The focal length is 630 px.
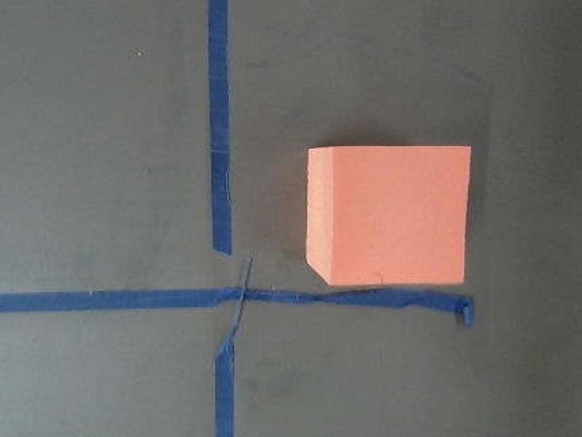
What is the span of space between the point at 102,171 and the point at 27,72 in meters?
0.061

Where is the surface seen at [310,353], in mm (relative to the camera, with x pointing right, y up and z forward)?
(10, -74, 342)

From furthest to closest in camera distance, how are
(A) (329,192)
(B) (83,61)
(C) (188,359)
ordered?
1. (C) (188,359)
2. (B) (83,61)
3. (A) (329,192)

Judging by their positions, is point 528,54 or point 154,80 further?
point 528,54

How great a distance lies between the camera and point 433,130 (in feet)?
1.107

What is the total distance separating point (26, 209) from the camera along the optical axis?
1.032ft

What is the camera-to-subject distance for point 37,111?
311 millimetres

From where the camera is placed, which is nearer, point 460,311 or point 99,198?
point 99,198

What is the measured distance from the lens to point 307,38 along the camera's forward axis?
0.324 metres

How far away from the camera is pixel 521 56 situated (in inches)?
13.36

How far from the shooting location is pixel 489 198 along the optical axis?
345mm

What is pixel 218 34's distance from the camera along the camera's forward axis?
0.318m

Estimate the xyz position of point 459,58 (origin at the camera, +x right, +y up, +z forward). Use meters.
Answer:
(0.087, 0.083, 0.335)

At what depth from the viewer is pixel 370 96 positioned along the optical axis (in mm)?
331

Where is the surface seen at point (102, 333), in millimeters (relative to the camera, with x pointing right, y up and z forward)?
(-100, -61, 326)

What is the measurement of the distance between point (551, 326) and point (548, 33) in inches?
6.19

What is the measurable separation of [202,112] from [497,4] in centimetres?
16.2

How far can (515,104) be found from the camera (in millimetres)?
342

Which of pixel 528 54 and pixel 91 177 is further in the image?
pixel 528 54

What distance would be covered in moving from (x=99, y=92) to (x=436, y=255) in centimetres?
18.2

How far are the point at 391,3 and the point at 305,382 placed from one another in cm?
20.4

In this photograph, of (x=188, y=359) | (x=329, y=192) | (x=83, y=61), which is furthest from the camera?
(x=188, y=359)

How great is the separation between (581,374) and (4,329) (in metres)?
0.316
